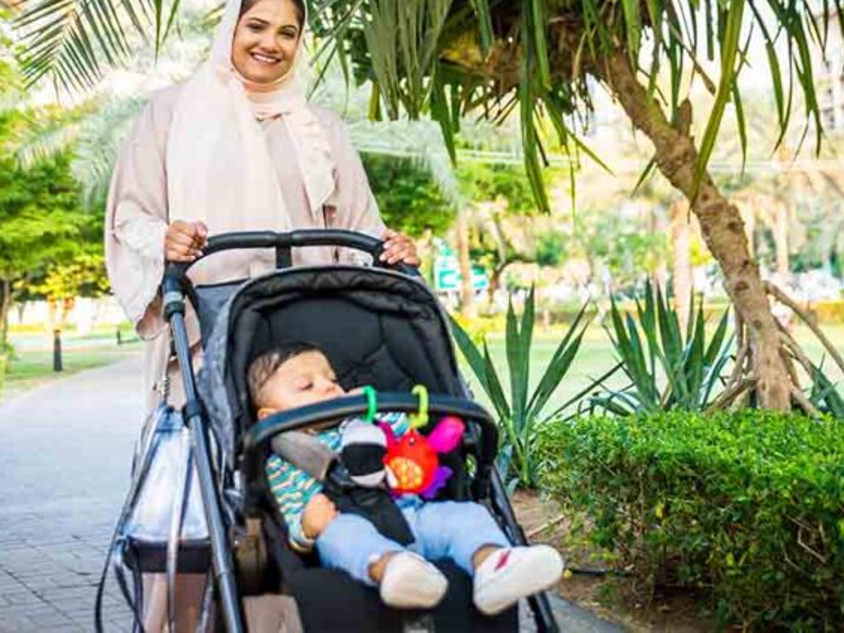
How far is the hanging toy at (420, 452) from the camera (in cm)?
260.9
